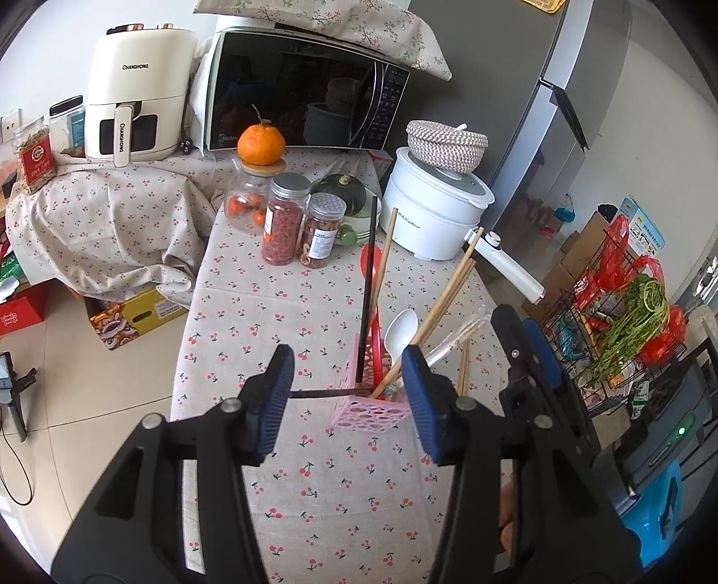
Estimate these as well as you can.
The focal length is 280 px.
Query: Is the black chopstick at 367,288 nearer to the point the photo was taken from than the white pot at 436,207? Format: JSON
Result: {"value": true}
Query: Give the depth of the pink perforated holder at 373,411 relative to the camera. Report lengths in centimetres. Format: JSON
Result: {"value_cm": 25.0}
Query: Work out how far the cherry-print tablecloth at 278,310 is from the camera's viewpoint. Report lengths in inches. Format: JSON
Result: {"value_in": 15.3}
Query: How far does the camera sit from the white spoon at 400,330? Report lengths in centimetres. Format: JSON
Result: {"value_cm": 27.0}
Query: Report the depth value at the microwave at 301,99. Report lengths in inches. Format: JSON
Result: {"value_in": 18.1}
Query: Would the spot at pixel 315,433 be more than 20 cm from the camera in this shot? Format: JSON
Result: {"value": true}
